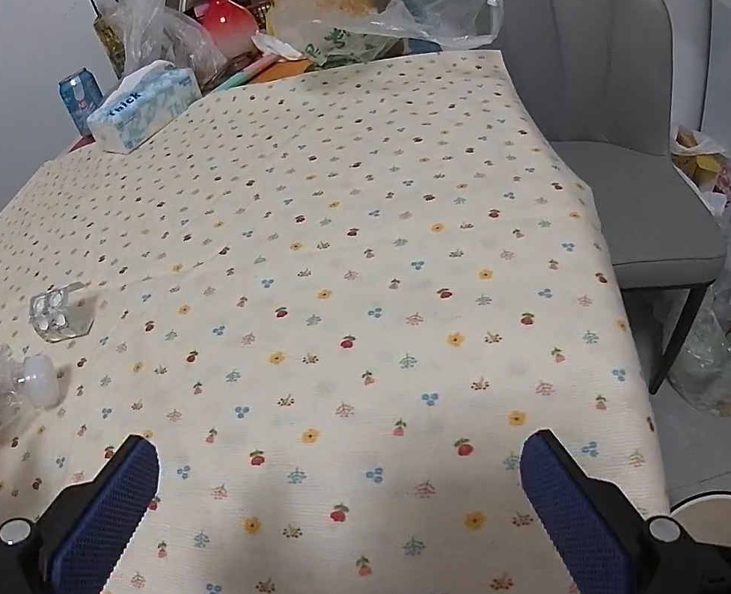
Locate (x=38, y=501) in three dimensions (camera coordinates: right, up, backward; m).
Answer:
(-0.178, -0.113, -0.186)

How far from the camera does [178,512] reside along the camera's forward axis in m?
0.177

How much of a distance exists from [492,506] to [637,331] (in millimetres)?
1058

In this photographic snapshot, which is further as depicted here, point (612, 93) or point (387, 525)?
point (612, 93)

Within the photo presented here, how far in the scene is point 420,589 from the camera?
0.462 feet

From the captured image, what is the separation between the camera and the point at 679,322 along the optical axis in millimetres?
749

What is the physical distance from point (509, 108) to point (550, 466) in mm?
373

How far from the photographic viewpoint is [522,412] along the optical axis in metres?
0.183

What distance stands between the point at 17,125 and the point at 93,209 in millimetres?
1020

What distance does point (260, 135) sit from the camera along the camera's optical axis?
1.423 ft

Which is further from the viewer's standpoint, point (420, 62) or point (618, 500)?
point (420, 62)

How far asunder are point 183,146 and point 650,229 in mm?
707

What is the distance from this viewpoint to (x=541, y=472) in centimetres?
9.9

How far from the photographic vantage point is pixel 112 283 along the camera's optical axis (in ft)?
1.008

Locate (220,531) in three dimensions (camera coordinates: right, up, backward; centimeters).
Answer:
(-6.0, -9.9, -16.9)

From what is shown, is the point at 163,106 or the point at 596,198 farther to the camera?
the point at 596,198

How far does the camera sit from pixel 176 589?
0.151 m
